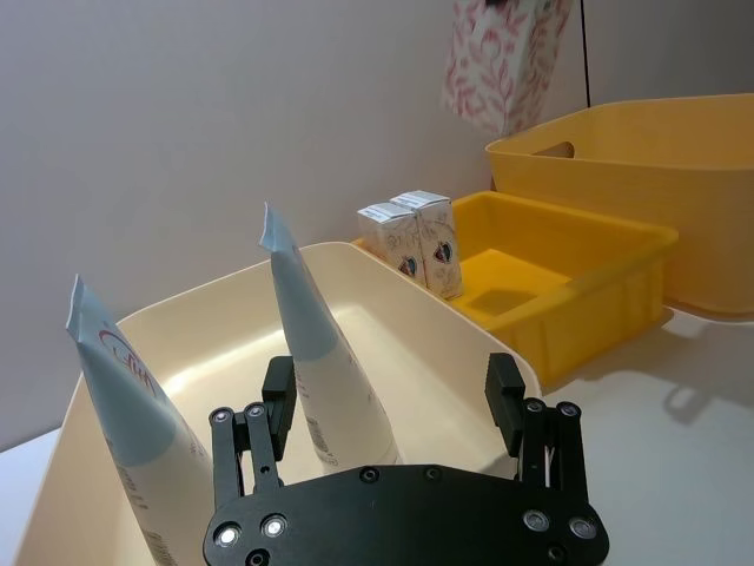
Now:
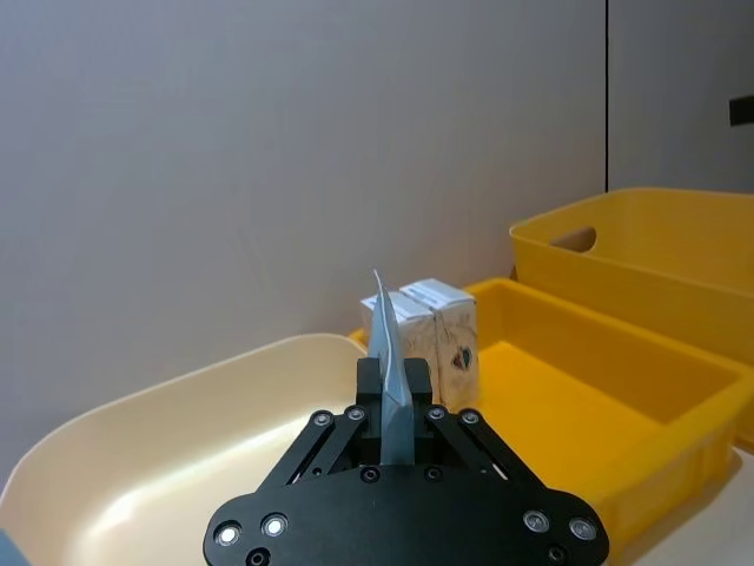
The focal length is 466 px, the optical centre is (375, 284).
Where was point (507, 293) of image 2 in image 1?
[489, 202]
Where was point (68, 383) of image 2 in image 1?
[126, 286]
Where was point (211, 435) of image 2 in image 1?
[241, 330]
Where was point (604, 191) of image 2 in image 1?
[583, 108]
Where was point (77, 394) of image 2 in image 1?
[133, 295]
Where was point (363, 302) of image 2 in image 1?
[359, 211]
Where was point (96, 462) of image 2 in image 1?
[152, 348]
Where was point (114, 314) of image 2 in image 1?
[156, 228]
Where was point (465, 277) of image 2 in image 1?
[451, 193]
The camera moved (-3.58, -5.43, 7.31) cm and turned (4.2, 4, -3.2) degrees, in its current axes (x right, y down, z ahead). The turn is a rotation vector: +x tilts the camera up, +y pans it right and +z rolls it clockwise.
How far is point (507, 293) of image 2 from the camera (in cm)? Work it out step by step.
Match in image 1: (489, 202)
Lens distortion: small
Corrected for the turn = (489, 202) rotated by (-4.2, -4, 3.2) degrees = (457, 243)
Parallax in x = 457 - 507 = -50 px
Pixels from centre = 457 - 375 = 82 px
Depth = (focal length * move right - pixels from centre * move ahead) / parallax = (466 * (-3.58) - 82 * 7.31) / (-50) = (-1668.28 - 599.42) / (-50) = -2267.7 / (-50) = 45.4 cm
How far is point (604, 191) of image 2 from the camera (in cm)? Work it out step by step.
Match in image 1: (583, 108)
Lens distortion: small
Corrected for the turn = (583, 108) rotated by (-4.2, -4, 3.2) degrees = (549, 161)
Parallax in x = 549 - 604 = -55 px
Pixels from centre = 549 - 375 = 174 px
Depth = (focal length * move right - pixels from centre * move ahead) / parallax = (466 * (-3.58) - 174 * 7.31) / (-55) = (-1668.28 - 1271.94) / (-55) = -2940.22 / (-55) = 53.5 cm
